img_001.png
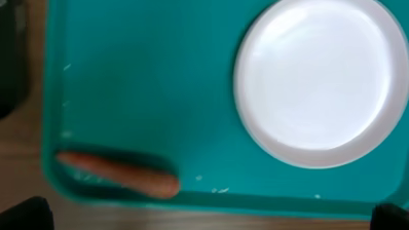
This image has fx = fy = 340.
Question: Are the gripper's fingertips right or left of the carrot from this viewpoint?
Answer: right

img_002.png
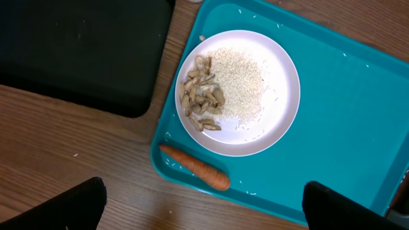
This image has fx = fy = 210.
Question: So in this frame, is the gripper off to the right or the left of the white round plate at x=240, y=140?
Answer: left

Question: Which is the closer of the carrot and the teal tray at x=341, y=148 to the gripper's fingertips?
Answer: the carrot

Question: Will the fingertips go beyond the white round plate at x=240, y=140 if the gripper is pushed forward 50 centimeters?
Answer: yes

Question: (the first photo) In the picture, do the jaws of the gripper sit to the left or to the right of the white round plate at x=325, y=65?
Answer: left

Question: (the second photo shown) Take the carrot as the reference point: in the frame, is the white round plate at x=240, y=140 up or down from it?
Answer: up

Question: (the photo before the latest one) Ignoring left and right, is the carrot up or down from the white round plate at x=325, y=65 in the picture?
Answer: down

